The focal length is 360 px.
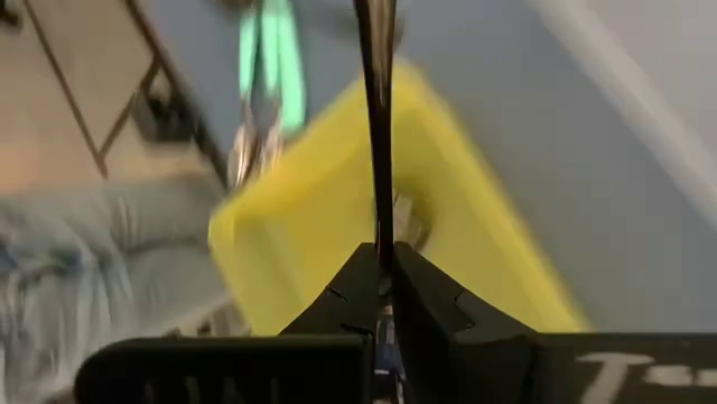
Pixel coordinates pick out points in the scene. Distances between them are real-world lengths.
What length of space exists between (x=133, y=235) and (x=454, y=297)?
0.441m

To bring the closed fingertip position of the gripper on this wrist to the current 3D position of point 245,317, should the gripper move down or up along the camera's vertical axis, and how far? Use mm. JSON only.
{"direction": "down", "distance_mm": 62}

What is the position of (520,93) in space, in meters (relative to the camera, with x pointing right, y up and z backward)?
(0.094, 0.062, -0.208)

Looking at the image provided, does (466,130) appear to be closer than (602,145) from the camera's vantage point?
No

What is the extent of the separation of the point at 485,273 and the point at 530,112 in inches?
3.93

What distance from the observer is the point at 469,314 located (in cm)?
6.5

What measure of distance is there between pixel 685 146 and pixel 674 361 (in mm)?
193

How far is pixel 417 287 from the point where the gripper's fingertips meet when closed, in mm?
33

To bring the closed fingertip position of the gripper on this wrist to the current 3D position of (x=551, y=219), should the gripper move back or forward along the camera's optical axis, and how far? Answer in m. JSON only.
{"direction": "forward", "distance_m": 0.100}

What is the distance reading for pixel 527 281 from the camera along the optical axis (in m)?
0.218

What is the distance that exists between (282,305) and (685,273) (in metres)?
0.250

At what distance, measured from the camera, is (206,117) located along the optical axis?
344mm

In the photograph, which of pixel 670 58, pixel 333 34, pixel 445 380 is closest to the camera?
pixel 445 380

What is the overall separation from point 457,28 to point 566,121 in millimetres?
84

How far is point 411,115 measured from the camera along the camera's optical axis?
24.0cm

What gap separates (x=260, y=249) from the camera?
0.296m

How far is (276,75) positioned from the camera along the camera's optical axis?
281 millimetres

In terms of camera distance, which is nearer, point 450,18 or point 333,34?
point 450,18

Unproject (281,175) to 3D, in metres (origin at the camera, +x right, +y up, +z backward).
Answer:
(-0.053, 0.019, -0.258)

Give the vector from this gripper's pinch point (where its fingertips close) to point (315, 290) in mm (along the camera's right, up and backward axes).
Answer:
(-45, -54, -192)

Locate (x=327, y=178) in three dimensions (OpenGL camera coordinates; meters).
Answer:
(-0.022, 0.018, -0.282)

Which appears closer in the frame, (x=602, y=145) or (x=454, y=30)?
(x=602, y=145)

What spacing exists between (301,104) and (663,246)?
23.9 cm

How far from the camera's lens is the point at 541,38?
19.9 centimetres

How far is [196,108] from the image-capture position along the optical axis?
1.131 ft

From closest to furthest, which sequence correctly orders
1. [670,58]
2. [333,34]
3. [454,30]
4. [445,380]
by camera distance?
[445,380] < [670,58] < [454,30] < [333,34]

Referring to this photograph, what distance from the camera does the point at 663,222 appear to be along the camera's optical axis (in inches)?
7.18
